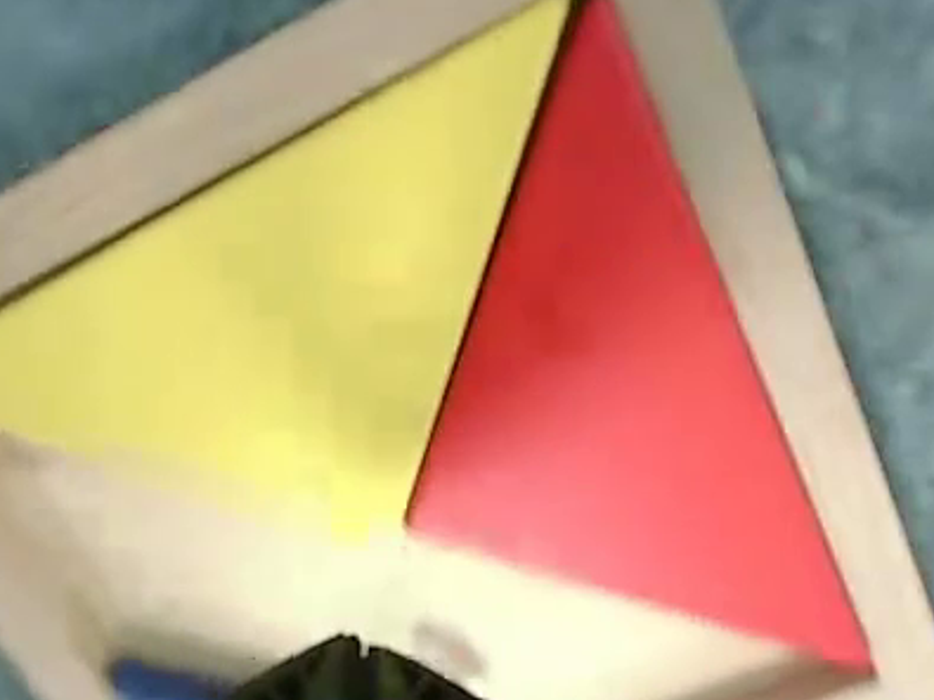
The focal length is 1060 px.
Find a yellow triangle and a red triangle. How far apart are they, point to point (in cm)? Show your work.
Yellow triangle: at (268, 306), depth ≈ 12.7 cm
Red triangle: at (620, 426), depth ≈ 13.3 cm
Difference in the image plane ≈ 4.5 cm
Depth difference = 13.3 − 12.7 = 0.6 cm
Straight-line distance = √(difference in the image plane² + depth difference²) = √(4.5² + 0.6²) = 4.5 cm
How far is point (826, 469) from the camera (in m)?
0.14
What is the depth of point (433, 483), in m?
0.14
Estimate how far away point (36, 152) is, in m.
0.13
